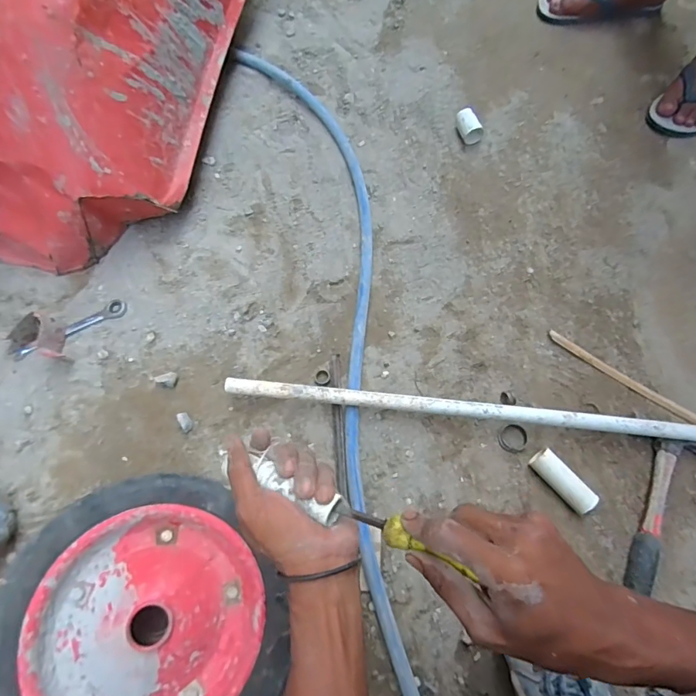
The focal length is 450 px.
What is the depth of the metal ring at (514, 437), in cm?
60.2
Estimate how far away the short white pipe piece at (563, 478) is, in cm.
57.1
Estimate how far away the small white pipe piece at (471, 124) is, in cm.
77.9
